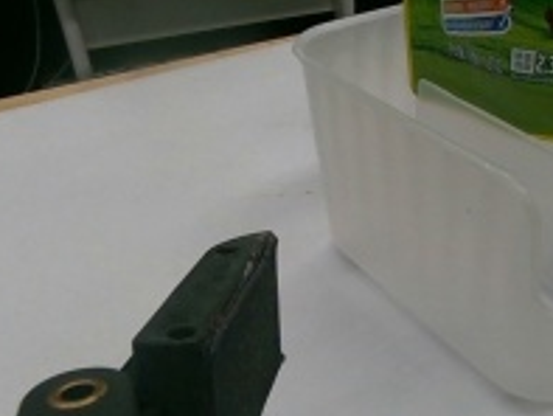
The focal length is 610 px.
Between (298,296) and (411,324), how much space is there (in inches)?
1.91

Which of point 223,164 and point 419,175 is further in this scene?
point 223,164

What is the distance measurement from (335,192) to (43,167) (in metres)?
0.177

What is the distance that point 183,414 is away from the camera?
7.3 cm

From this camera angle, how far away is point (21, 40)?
5.790 ft

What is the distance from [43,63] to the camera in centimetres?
178.5

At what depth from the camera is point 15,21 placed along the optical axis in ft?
5.709

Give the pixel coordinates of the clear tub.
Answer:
(450, 231)

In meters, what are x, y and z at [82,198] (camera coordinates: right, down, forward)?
(-0.094, -0.004, 0.325)

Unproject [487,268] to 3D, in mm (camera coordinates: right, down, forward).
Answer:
(66, 19, 183)

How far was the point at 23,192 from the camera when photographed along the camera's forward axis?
33.1 centimetres

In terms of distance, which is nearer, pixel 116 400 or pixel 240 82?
pixel 116 400

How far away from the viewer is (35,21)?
1722 mm

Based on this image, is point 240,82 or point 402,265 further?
point 240,82

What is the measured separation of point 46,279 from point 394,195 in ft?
0.506

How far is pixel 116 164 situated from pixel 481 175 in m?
0.229

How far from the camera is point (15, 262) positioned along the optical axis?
28.6 cm

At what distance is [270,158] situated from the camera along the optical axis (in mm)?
343
